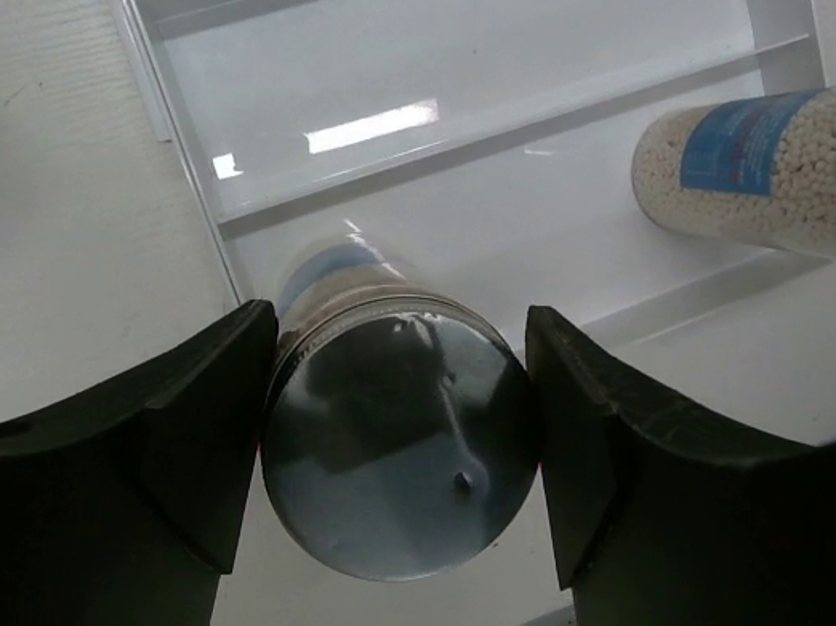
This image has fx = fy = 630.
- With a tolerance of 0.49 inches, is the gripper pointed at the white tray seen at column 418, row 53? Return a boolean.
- False
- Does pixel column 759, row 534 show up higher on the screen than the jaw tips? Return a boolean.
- False
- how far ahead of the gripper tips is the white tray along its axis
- 5.9 inches
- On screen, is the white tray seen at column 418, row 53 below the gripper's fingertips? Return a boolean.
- False
